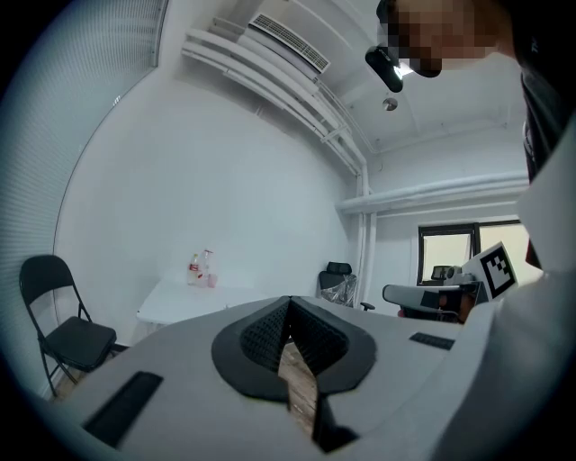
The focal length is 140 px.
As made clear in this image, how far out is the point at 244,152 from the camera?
125.3 cm

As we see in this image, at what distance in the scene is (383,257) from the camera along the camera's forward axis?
184.0 cm

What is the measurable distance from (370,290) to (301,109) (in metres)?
2.686

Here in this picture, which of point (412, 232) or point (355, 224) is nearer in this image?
point (412, 232)

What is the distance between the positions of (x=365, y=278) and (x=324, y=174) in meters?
1.787

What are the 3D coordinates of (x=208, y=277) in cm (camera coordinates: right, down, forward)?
(-63.6, 37.0, 94.8)

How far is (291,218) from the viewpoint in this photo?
1600mm

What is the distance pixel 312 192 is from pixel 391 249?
150.6 cm

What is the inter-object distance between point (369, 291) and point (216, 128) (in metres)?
2.870

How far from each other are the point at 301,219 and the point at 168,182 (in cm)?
144.2

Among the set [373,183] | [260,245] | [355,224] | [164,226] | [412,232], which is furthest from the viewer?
[355,224]

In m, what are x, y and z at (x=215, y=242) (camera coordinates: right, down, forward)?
(-0.620, 0.099, 1.062)

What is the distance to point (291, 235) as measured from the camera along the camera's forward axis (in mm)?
1587

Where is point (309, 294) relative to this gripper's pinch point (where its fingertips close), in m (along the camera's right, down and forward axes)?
(0.267, 0.820, 1.629)

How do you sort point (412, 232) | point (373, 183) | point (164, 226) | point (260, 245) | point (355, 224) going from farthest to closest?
point (355, 224) > point (373, 183) > point (412, 232) > point (260, 245) > point (164, 226)

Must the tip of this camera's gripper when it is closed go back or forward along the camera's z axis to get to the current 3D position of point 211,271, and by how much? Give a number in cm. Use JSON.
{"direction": "forward", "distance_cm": 91.2}

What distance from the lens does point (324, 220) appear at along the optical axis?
2014mm

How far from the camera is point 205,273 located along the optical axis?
92.4 cm

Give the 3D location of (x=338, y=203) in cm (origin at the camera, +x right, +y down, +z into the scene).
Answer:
(84.8, -46.1, 220.5)

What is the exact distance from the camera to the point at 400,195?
1.471 meters

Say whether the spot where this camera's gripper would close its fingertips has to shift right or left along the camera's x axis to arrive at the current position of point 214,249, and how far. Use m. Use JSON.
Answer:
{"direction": "left", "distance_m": 0.634}

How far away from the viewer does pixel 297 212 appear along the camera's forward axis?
5.478 ft

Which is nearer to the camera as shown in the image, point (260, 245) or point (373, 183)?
point (260, 245)

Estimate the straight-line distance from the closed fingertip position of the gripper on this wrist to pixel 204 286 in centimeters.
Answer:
113.8

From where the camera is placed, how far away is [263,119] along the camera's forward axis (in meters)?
1.403

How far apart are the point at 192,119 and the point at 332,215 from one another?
2219 mm

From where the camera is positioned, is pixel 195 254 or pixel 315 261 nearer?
pixel 195 254
